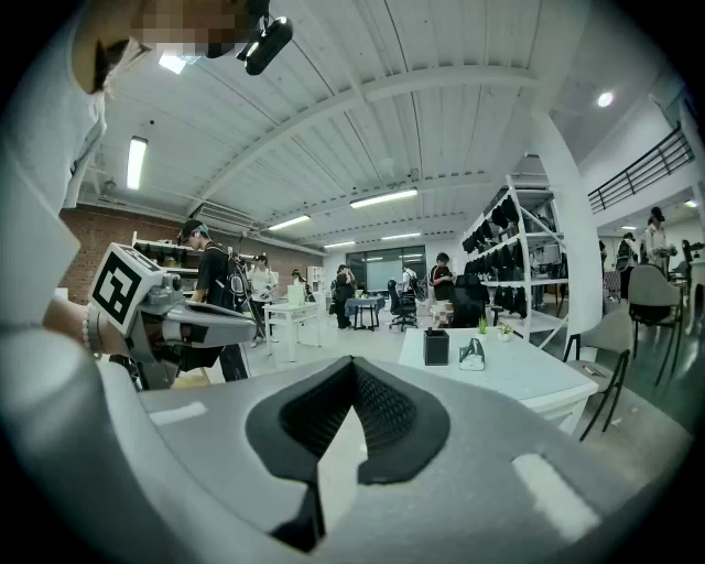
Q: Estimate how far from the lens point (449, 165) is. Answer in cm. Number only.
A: 210.8
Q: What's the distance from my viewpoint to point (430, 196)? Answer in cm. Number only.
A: 310.2
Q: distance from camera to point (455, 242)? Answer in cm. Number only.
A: 450.8
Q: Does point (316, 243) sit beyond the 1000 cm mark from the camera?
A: no
